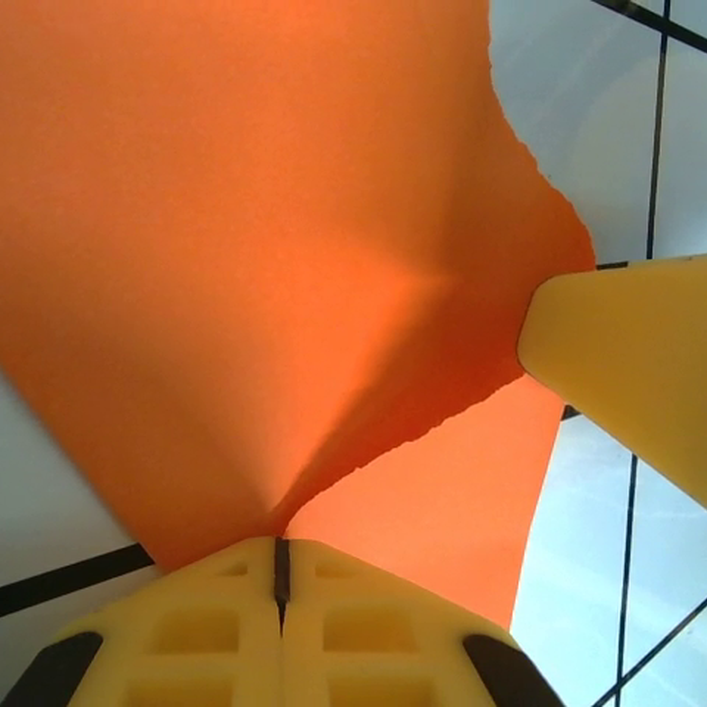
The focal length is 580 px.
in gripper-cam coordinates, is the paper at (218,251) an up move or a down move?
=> up
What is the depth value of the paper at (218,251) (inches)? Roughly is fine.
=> 3 inches
